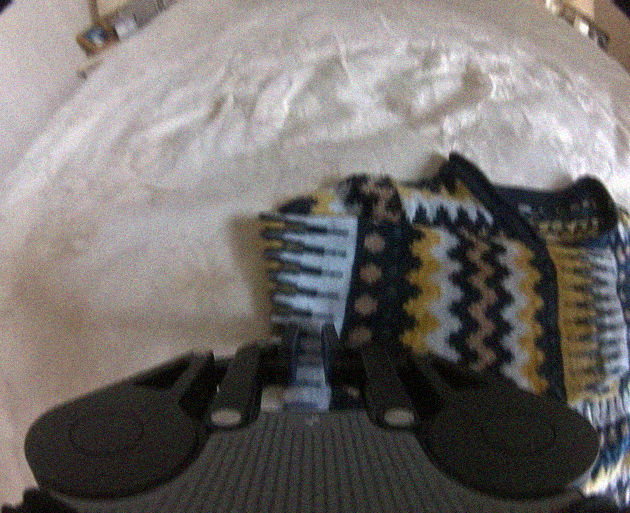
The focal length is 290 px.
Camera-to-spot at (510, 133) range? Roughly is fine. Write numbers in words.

Two hundred thirty-three millimetres.

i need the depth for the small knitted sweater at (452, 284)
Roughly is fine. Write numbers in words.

One hundred fifty-six millimetres.

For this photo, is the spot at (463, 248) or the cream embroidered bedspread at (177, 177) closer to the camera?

The spot at (463, 248).

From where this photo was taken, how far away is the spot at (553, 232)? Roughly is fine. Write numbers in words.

One hundred seventy-six millimetres.

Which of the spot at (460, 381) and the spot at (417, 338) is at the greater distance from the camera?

The spot at (417, 338).

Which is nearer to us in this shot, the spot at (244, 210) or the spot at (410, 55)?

The spot at (244, 210).

